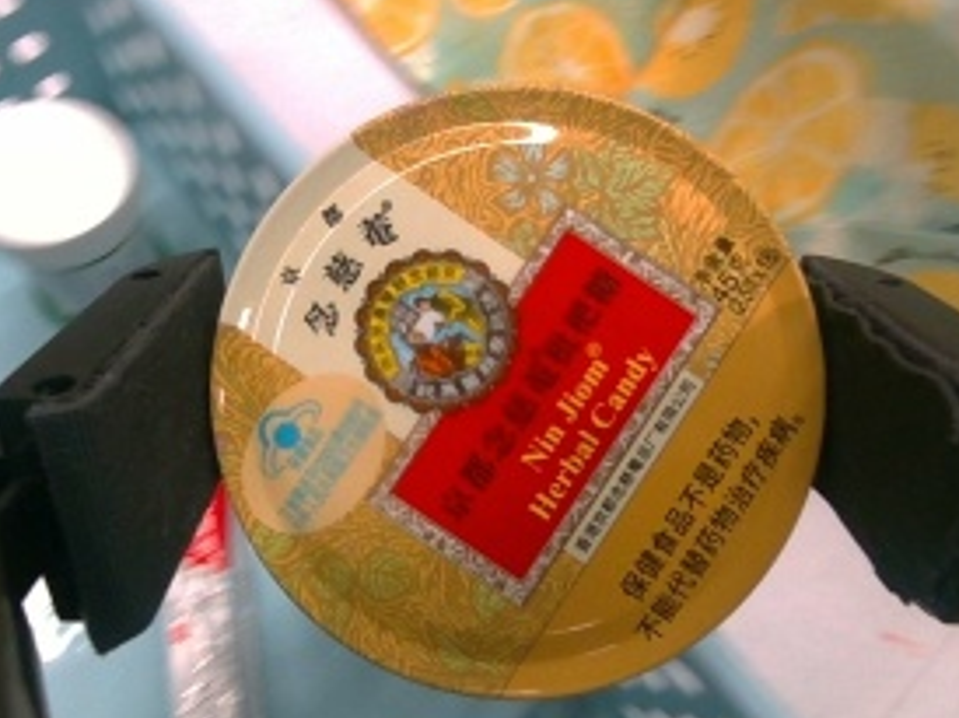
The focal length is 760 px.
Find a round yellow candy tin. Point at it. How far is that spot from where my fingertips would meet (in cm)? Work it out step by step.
Where the fingertips would meet: at (488, 338), depth ~ 10.8 cm
Round yellow candy tin: at (519, 394), depth ~ 8.0 cm
Ahead = object depth - fingertip depth = 8.0 - 10.8 = -2.8 cm
Right of the fingertips ~ 0.2 cm
Down from the fingertips ~ 0.7 cm
Straight-line distance = sqrt(ahead**2 + right**2 + down**2) = sqrt((-2.8)**2 + 0.2**2 + 0.7**2) = 2.9 cm
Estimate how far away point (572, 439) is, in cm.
8.0
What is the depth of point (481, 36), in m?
0.270
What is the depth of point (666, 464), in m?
0.081
